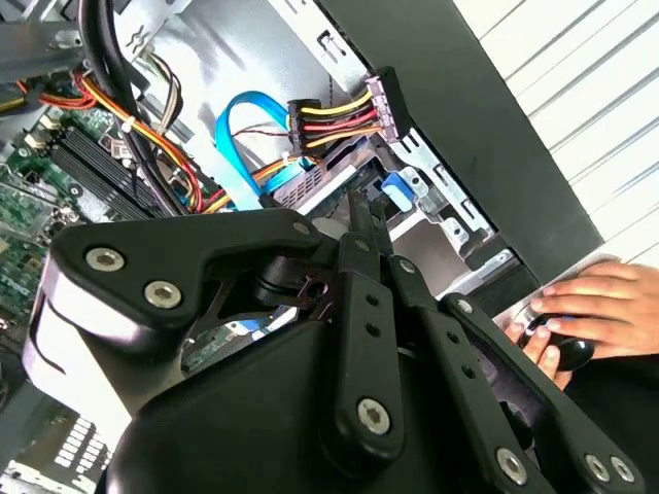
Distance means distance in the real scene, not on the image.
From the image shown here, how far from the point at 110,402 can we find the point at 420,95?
14.2 centimetres

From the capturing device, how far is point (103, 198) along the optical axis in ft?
1.080

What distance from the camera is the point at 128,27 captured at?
23.9cm

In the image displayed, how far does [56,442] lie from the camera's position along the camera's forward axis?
0.356 meters

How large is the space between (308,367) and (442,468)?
29mm

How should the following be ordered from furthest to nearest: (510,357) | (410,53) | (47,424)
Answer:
1. (47,424)
2. (410,53)
3. (510,357)

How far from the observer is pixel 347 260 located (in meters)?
0.110

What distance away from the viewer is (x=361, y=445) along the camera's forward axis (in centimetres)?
5.8

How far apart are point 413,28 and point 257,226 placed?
0.096m

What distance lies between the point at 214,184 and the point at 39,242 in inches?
6.29

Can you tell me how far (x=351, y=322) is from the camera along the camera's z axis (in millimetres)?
82

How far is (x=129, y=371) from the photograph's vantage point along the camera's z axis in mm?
68

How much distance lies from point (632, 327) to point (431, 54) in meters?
0.349

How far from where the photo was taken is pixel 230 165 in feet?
0.445

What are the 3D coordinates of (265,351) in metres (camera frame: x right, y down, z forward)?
(-0.012, 0.020, 0.075)

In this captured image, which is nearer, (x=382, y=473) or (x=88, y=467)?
(x=382, y=473)

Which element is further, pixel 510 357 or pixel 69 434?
pixel 69 434

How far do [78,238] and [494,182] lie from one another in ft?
0.517

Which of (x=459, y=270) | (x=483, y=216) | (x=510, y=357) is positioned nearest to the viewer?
(x=510, y=357)

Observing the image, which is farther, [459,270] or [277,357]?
[459,270]

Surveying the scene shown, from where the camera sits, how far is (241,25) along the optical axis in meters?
0.293

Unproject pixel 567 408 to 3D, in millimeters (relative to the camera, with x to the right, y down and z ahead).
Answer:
(55, 37, 92)

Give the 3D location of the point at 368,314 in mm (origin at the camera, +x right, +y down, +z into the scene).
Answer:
(8, 15, 87)
